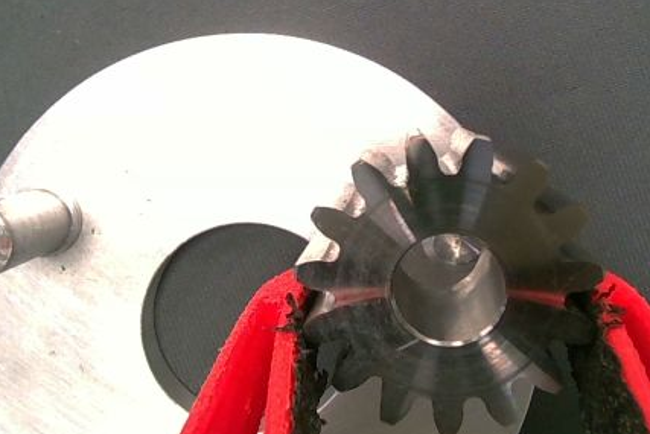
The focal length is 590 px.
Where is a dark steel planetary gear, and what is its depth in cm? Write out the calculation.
Position in the image: (493, 247)
Edge pixels: (423, 396), (482, 138)
Span in the image = sqrt((482 - 423)^2 + (396 - 138)^2) = 265 px
True span: about 3.6 cm
Depth = focal length * true span / span in the image = 590 * 3.6 / 265 = 8.0 cm
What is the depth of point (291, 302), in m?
0.081
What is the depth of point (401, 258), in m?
0.078
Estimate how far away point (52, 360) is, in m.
0.132
